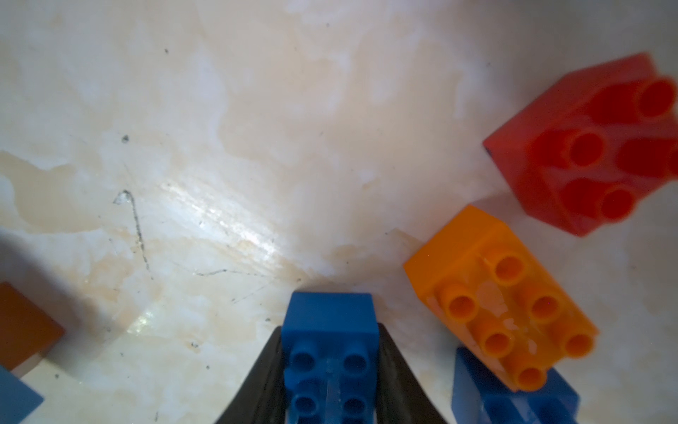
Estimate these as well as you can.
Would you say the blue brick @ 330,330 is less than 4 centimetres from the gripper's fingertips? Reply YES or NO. YES
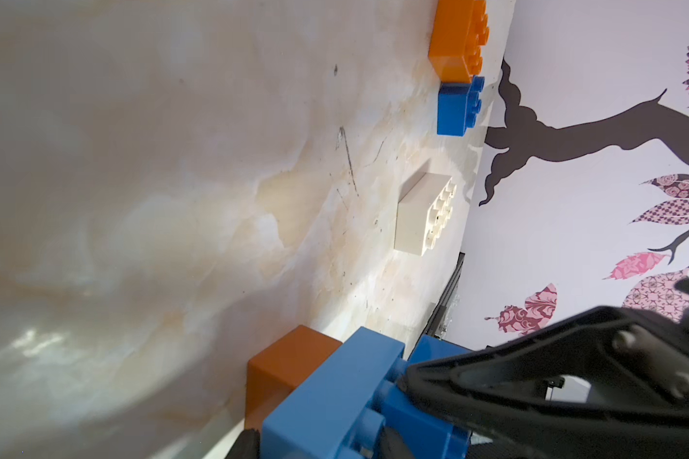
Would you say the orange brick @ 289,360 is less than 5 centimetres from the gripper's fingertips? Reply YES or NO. YES
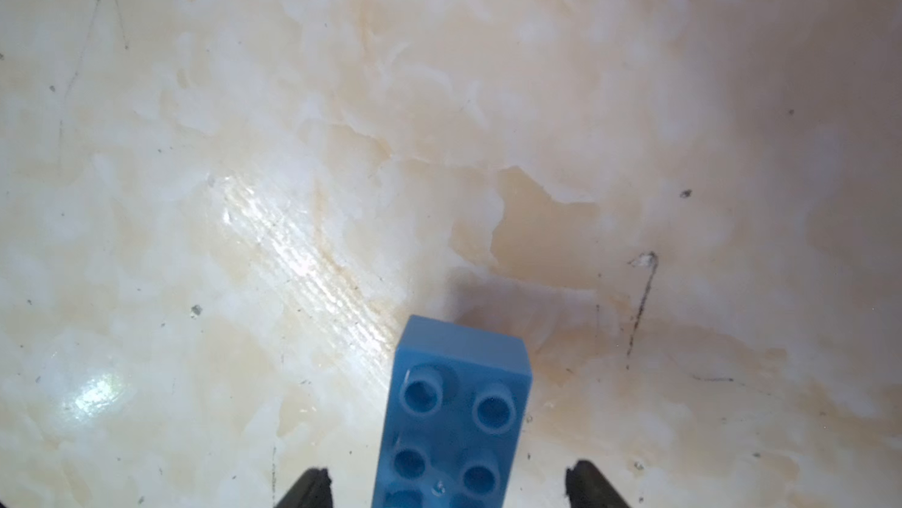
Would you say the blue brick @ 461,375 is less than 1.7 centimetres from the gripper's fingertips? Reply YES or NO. NO
